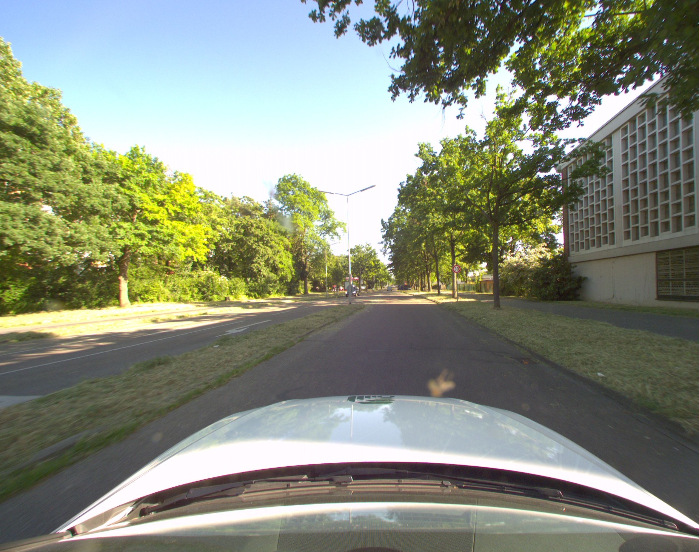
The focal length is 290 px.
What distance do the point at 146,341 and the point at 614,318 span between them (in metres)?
15.8

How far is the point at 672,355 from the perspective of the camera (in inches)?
167

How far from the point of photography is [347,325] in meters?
11.3

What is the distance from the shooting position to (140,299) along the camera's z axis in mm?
30244

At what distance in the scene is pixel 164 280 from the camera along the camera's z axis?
37.2 m

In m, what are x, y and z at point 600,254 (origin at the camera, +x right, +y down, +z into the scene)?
(15.30, -1.32, 16.81)

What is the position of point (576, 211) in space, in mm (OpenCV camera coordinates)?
(15797, -4447, 19349)

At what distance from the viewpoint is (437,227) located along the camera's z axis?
79.5 feet

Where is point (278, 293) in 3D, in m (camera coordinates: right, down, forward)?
(-11.93, 2.96, 49.67)

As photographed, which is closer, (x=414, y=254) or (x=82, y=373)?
(x=82, y=373)

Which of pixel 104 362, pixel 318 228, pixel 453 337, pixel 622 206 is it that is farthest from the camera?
pixel 318 228

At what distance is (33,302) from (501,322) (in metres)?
32.5

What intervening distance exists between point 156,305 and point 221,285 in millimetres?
9119

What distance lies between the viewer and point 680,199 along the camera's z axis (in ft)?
38.7

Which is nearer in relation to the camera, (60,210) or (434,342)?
(434,342)

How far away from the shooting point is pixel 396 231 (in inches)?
1882

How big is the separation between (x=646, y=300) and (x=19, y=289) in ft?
131

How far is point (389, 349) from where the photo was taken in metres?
6.78

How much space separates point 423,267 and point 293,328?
42.6 metres

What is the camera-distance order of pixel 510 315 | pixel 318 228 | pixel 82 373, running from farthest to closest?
pixel 318 228 → pixel 510 315 → pixel 82 373

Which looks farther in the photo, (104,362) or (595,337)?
(104,362)

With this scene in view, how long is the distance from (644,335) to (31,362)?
14315 mm

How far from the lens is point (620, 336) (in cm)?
597
